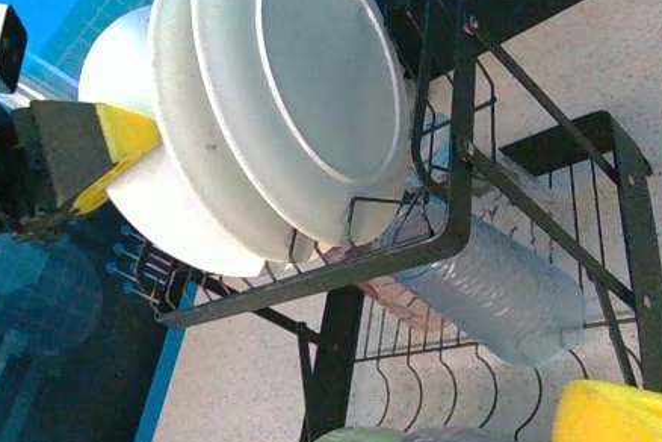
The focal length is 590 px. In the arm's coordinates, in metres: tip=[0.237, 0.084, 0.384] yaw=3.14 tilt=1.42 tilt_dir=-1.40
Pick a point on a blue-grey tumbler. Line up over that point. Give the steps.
Blue-grey tumbler: at (505, 285)
Spot straight below the gripper: below the image
Gap right in the image ≈ -0.053 m
Gap up in the image ≈ 0.219 m
Image right, in the arm's axes = (cos(yaw), sin(yaw)) = (cos(3.14), sin(3.14)) = (-1.000, 0.002)
Image up, in the arm's axes = (-sin(yaw), cos(yaw)) = (-0.002, -1.000)
Move = gap right × image right + gap up × image up = -0.053 × (-1.000, 0.002) + 0.219 × (-0.002, -1.000) = (0.053, -0.219) m
New position = tip + move = (0.237, 0.084) + (0.053, -0.219) = (0.290, -0.135) m
Distance to move = √(0.053² + (-0.219)²) = 0.225 m
Lined up already (within 0.02 m)? 0.225 ≥ 0.02, so no
